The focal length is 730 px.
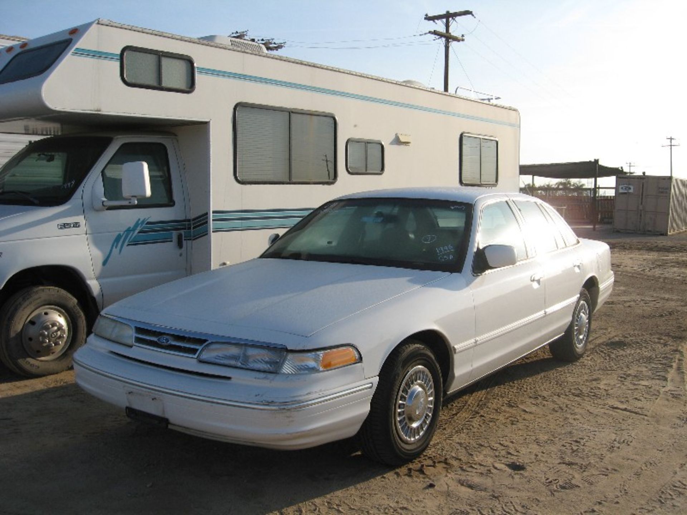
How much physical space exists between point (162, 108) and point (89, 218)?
115 centimetres

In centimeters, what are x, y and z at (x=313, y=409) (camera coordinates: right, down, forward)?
(-15, 74, 355)

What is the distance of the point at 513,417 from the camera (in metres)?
5.08

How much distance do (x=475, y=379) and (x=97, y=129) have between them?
13.6 feet

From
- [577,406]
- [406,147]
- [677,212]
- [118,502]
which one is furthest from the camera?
[677,212]

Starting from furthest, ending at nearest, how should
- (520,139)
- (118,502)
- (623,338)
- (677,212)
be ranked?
(677,212) > (520,139) > (623,338) > (118,502)

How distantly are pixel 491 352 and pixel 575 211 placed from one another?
30.4 metres

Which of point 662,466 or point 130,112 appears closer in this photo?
point 662,466

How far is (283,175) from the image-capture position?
746cm

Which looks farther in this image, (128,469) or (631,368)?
(631,368)

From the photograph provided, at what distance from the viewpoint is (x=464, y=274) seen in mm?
4754

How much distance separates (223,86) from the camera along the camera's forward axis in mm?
6824

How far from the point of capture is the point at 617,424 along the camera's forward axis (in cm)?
495

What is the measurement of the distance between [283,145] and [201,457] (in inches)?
153

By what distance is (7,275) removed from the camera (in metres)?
5.60

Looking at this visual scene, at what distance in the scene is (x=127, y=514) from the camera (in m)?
3.58

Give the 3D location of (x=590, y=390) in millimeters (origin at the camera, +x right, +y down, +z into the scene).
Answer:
(1962, 1053, 5781)

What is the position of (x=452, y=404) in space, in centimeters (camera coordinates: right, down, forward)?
(80, 108, 535)

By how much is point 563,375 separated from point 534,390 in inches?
23.8

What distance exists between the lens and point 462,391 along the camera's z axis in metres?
5.68

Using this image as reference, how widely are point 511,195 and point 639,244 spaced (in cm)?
1713

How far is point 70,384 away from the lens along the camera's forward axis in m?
5.81

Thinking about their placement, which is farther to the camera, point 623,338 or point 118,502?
point 623,338
